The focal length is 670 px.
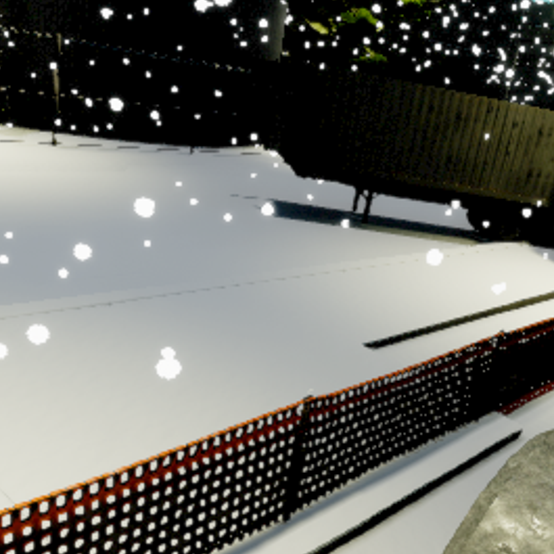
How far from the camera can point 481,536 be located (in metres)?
2.97

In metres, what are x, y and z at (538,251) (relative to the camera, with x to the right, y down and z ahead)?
(6.89, -0.64, 16.98)

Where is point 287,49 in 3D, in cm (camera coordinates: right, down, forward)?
(77, -1246, 3794)

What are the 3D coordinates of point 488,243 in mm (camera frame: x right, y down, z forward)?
(5962, -913, 18310)

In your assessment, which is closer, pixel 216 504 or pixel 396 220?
pixel 216 504

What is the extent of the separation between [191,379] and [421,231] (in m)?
12.4

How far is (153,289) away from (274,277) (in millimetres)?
2267

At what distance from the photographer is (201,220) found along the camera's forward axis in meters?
15.6

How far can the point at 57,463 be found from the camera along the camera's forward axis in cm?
557

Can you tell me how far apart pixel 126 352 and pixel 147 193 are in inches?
400

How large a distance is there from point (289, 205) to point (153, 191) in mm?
3662

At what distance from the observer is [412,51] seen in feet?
105

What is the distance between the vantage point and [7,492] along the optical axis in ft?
16.9

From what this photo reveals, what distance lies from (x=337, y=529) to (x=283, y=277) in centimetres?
650

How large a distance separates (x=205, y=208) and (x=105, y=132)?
8.94m

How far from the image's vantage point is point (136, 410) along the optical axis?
6532 mm

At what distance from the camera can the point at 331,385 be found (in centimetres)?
765

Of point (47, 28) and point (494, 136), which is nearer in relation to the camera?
point (494, 136)

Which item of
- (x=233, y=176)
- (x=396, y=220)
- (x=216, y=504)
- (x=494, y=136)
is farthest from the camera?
(x=233, y=176)

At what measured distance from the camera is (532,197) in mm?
17352

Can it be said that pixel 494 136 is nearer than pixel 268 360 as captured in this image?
No

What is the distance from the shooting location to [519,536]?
2.89 meters

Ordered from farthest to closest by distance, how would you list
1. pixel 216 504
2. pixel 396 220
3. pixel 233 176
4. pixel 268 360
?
pixel 233 176
pixel 396 220
pixel 268 360
pixel 216 504
